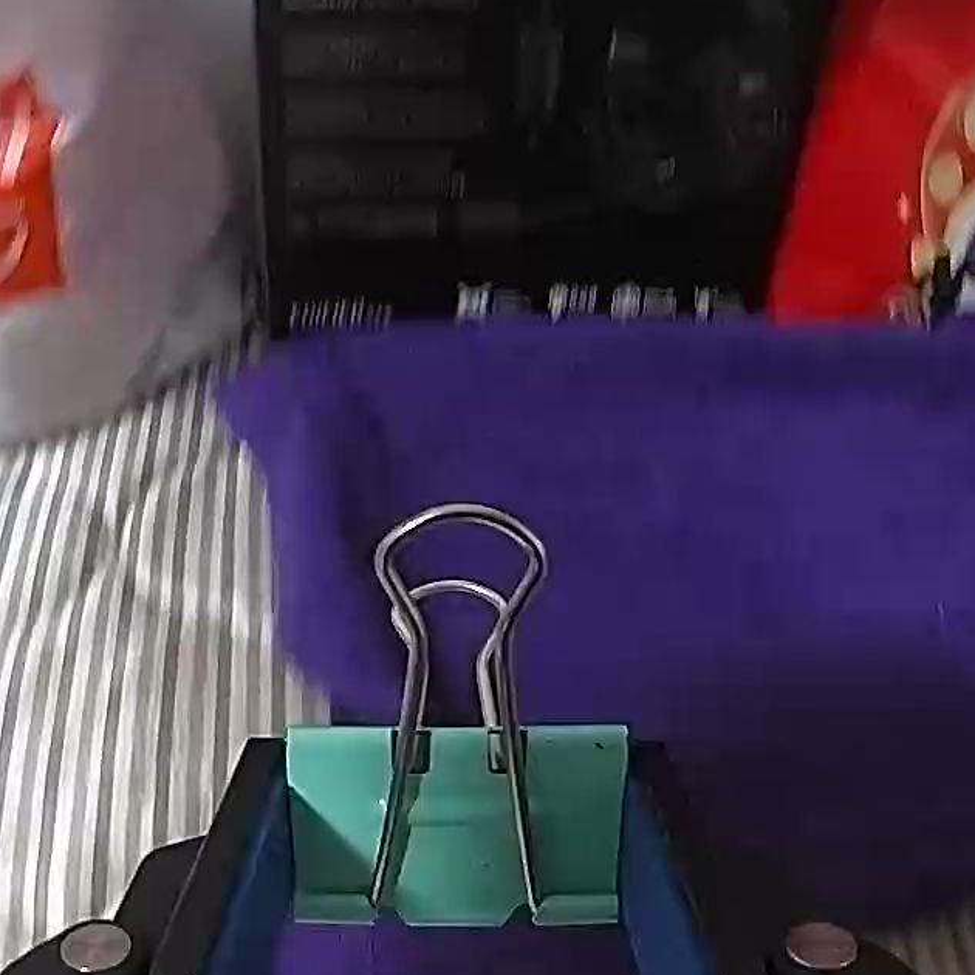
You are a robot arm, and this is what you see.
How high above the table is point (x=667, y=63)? 0.123 m
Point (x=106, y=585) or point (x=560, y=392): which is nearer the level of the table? point (x=106, y=585)
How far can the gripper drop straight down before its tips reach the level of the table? 0.105 m
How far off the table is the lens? 0.223 m
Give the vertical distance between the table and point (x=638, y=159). 0.084 m
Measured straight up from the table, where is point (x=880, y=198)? 0.083 m
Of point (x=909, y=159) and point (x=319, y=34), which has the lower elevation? point (x=909, y=159)
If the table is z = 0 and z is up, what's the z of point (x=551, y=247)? 0.046 m
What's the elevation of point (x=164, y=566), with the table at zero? 0.000 m
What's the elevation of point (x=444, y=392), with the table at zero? 0.024 m
